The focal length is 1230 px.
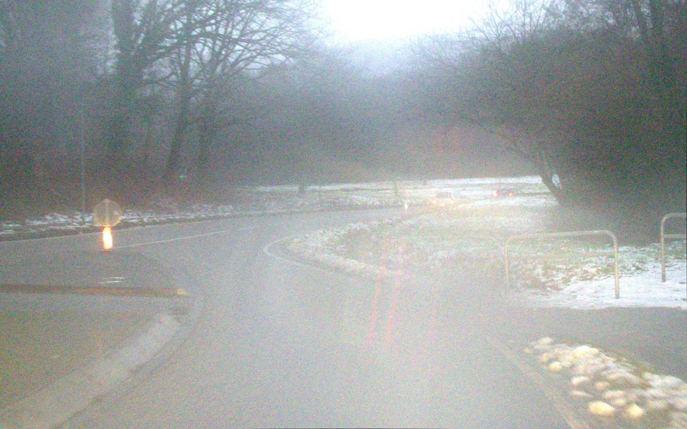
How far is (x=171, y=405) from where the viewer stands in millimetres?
8910

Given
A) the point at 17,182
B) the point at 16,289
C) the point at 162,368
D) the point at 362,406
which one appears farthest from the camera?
the point at 17,182

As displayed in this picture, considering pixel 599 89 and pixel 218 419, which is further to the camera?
pixel 599 89

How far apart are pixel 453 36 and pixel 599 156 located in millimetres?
8631

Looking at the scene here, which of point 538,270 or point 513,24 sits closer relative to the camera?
point 538,270

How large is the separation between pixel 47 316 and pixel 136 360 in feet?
10.6

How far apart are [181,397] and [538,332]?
6.62 metres

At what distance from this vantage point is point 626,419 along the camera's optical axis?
8.71 metres

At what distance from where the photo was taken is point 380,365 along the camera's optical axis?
11.5m

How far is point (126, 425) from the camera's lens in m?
8.16

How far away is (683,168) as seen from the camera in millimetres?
36865

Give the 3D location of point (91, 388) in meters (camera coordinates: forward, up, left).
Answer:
(9.06, -1.31, 1.84)

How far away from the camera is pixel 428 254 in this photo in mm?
30475

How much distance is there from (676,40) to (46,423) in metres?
27.4

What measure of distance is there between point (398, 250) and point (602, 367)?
22501mm

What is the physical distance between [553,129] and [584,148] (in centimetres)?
130

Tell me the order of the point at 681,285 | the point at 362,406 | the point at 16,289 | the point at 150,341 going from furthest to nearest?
the point at 681,285 > the point at 16,289 > the point at 150,341 > the point at 362,406

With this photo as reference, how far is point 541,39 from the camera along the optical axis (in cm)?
4823

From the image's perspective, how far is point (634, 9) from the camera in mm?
33359

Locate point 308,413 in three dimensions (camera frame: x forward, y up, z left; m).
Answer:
(8.73, -1.44, 0.23)

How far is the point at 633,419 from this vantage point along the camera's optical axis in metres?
8.32

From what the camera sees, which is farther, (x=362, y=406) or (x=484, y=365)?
(x=484, y=365)

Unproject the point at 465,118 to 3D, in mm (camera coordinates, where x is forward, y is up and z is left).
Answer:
(47580, 3537, -4814)
